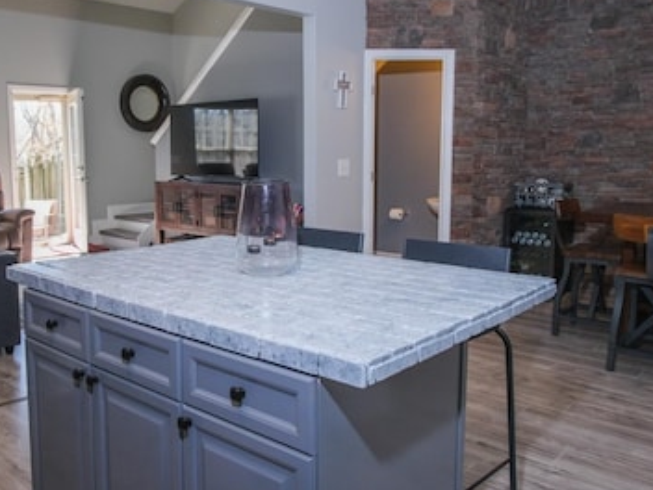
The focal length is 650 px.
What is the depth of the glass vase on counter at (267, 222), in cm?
201.6
